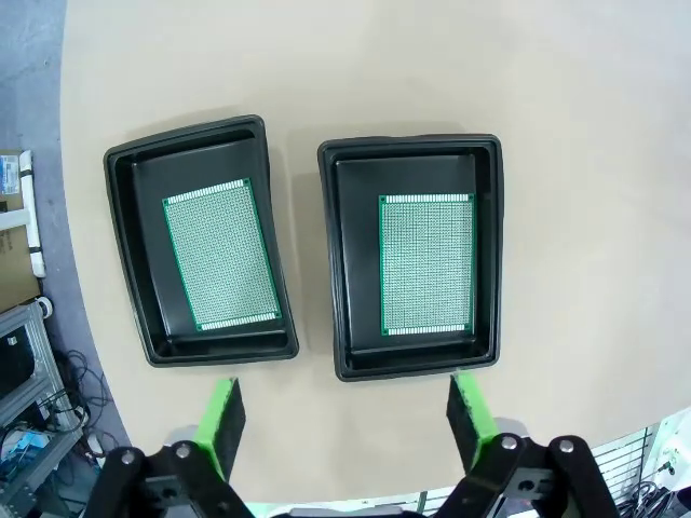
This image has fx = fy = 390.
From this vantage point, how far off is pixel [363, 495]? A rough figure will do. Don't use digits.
Three hundred seventy-eight millimetres.

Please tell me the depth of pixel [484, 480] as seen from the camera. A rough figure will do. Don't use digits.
Seventy-nine millimetres.

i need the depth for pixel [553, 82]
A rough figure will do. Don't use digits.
Two hundred eighty-eight millimetres.

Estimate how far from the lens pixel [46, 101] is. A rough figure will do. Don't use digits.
One thousand forty-two millimetres.

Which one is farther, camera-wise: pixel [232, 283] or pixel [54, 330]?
Pixel [54, 330].

